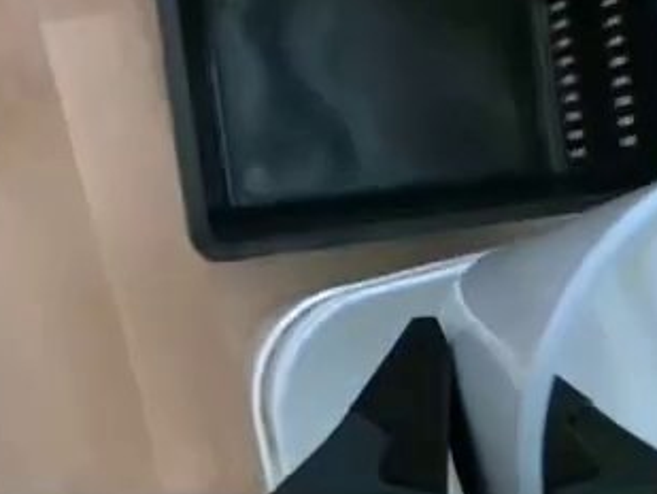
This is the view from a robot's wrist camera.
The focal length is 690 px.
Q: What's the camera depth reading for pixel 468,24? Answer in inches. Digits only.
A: 16.6
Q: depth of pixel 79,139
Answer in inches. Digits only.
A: 14.6
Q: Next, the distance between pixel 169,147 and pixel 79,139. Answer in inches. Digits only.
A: 1.8
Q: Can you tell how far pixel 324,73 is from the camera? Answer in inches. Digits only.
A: 15.6
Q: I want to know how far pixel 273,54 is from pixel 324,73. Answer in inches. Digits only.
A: 1.2
